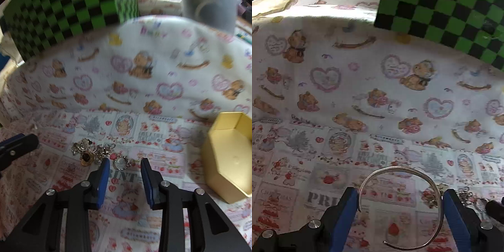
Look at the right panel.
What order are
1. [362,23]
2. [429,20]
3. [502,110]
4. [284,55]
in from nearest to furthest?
1. [429,20]
2. [362,23]
3. [284,55]
4. [502,110]

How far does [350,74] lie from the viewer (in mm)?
169

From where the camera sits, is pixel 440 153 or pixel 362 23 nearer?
pixel 362 23

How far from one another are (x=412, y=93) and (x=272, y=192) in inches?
7.20

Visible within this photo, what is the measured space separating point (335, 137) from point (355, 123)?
0.03 meters

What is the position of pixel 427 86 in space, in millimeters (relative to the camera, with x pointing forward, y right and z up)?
(172, 52, 42)

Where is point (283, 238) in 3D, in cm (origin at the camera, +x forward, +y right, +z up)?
(6.1, -4.9, -5.2)

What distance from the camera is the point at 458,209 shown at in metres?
0.08

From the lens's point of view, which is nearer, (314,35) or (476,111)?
(314,35)

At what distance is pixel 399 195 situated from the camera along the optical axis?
0.17 meters

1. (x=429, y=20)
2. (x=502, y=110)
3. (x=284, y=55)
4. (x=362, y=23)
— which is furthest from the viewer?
(x=502, y=110)

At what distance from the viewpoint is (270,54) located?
15.1cm

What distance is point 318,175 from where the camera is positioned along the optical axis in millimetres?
168

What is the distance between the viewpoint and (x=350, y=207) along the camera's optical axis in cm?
9.2

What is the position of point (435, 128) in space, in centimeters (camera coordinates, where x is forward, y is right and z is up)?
(21.4, 7.5, -0.3)

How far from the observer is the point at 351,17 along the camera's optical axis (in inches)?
5.24

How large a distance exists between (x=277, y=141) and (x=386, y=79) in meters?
0.15

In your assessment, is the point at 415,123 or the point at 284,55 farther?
the point at 415,123

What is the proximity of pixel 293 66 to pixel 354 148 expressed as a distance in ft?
0.40

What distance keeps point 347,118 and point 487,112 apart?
177 mm

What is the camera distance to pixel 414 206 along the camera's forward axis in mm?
161

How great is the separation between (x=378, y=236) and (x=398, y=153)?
0.10 m

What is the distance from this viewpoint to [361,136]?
0.22m
